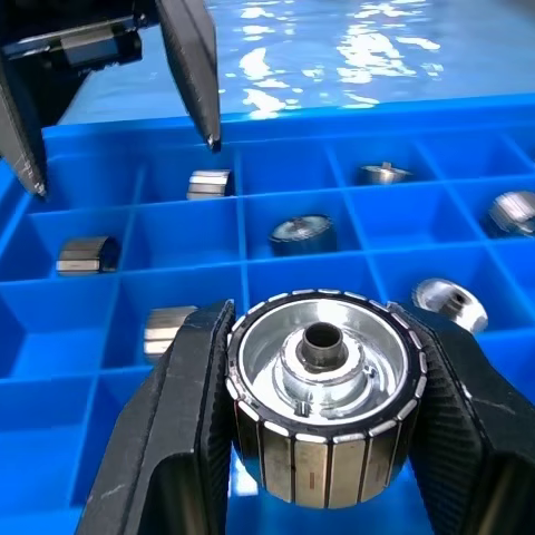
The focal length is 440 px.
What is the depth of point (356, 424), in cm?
6.7
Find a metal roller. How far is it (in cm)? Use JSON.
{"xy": [326, 383], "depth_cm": 7.2}
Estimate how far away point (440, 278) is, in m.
0.189
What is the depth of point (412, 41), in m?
0.507
